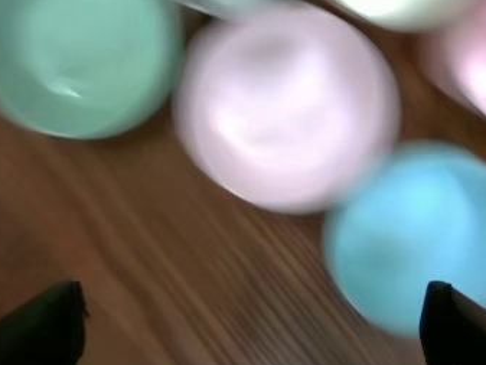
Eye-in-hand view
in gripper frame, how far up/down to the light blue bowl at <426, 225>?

5.1 in down

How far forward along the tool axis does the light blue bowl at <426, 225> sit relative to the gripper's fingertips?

Approx. 7.9 in

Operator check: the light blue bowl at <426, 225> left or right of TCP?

Right

